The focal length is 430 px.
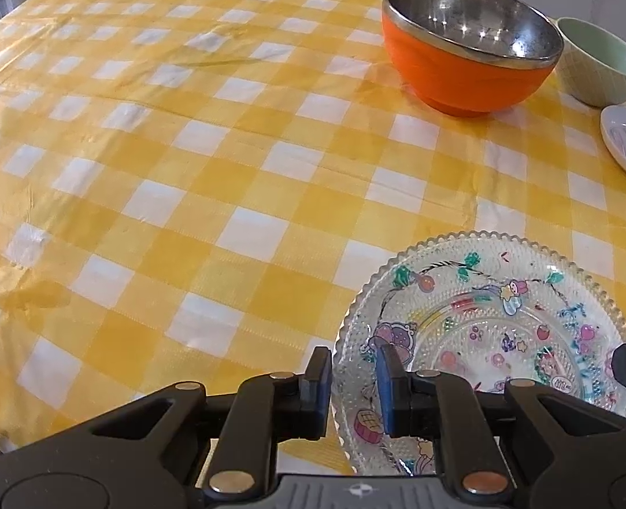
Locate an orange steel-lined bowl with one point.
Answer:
[468,47]

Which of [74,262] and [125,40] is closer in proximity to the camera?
[74,262]

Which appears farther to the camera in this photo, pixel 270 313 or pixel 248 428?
pixel 270 313

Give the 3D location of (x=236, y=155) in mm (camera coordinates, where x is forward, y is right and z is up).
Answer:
(255, -47, 59)

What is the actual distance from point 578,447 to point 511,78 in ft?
0.753

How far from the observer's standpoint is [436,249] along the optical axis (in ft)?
0.660

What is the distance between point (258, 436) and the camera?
7.4 centimetres

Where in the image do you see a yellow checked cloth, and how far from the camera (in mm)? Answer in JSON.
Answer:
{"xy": [185, 128], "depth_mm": 268}

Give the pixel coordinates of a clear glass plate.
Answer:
[485,313]

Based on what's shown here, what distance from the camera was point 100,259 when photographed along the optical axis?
213mm

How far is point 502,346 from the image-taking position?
18.2 centimetres

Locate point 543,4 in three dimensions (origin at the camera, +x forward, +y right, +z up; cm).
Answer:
(125.0, 83.8, 95.0)

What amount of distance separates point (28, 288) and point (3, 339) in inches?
1.28

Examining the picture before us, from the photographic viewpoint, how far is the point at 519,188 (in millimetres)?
247

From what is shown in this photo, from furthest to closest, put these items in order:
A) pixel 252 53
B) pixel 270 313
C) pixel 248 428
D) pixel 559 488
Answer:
pixel 252 53 > pixel 270 313 > pixel 248 428 > pixel 559 488

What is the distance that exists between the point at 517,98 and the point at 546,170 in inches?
2.10

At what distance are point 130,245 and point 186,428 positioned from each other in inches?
6.32

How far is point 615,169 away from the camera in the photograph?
10.44 inches

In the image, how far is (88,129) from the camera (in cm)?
27.0

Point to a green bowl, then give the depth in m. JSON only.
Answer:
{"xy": [604, 67], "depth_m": 0.257}

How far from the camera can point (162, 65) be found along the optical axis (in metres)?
0.314
